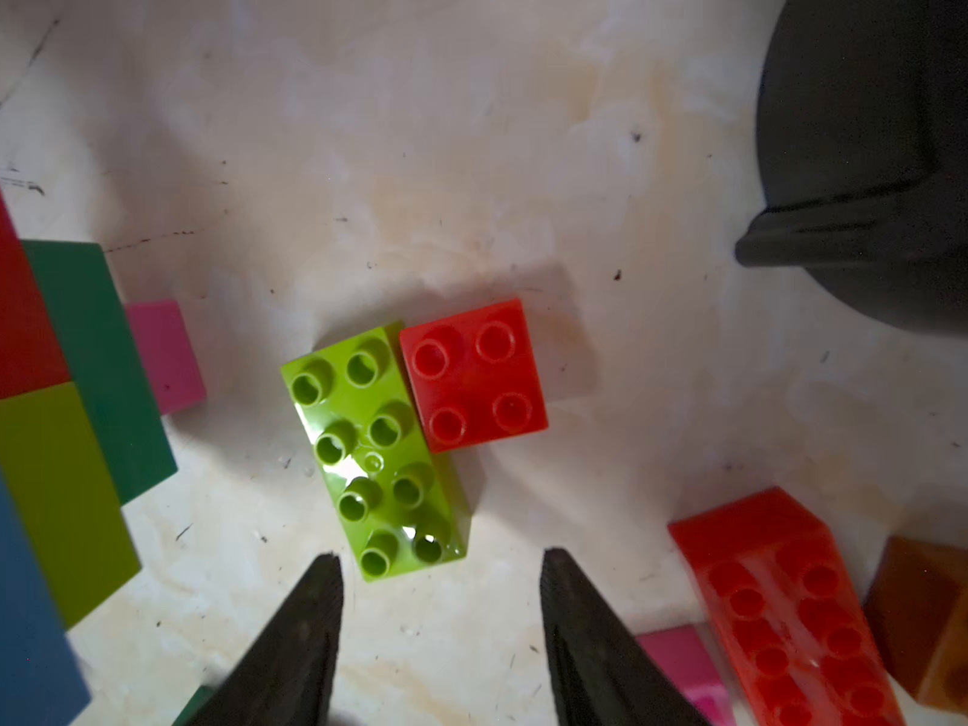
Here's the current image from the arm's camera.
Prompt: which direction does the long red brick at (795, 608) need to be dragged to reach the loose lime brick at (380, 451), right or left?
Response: left

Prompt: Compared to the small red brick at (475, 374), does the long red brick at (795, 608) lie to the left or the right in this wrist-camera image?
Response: right

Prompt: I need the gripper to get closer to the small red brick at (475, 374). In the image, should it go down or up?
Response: up

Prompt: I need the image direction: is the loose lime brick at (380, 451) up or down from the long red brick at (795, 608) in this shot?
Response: up

